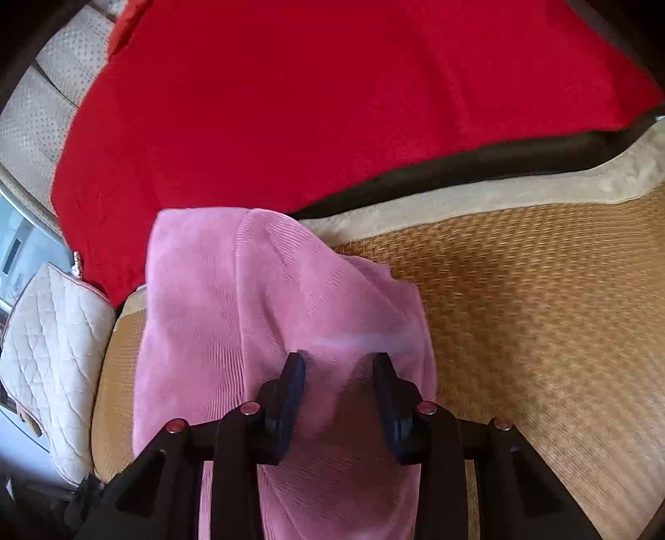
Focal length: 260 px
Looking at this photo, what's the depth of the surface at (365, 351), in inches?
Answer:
The camera is 4.7 in from the surface at (365, 351).
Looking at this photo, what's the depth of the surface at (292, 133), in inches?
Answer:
The camera is 7.6 in from the surface at (292, 133).
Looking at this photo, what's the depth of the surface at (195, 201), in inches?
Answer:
The camera is 10.2 in from the surface at (195, 201).
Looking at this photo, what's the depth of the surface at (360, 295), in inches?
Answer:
The camera is 4.9 in from the surface at (360, 295).
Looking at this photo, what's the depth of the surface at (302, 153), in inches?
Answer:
The camera is 7.9 in from the surface at (302, 153).
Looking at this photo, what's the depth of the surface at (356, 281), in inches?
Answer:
The camera is 4.9 in from the surface at (356, 281).
